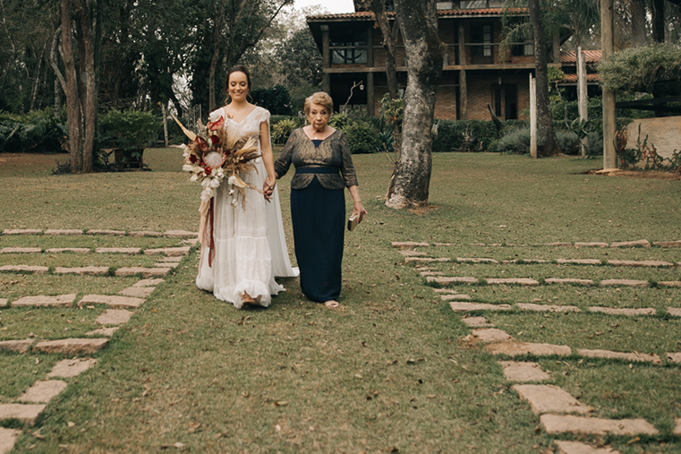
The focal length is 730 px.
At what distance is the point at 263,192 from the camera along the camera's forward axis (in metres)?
5.34

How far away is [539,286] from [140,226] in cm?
484

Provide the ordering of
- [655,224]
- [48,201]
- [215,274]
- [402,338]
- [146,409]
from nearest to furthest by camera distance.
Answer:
[146,409] → [402,338] → [215,274] → [655,224] → [48,201]

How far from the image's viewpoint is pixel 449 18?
1264 inches

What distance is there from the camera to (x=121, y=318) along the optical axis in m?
4.77

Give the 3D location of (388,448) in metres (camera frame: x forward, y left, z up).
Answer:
(3.18, -0.18, -0.89)

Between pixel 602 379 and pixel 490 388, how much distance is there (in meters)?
0.57

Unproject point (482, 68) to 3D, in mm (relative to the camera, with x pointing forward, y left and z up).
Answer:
(32746, -6105, 6979)

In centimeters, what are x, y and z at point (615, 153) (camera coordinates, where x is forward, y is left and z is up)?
(1620, -561, 159)

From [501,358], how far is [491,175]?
11926 mm

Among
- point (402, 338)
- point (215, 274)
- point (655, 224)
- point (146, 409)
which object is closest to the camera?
point (146, 409)

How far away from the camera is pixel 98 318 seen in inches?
187

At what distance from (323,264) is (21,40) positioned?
34.4 meters

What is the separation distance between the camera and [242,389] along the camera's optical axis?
3.73 meters

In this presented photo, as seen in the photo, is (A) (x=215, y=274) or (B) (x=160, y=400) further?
(A) (x=215, y=274)

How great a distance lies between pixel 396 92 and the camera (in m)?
25.0

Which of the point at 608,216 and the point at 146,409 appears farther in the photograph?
the point at 608,216

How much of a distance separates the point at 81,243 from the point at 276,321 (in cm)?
350

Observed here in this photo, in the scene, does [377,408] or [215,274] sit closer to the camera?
[377,408]

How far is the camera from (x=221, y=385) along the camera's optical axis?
376cm

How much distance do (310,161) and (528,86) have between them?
1240 inches

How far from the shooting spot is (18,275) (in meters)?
5.92

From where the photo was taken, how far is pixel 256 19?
3207 cm
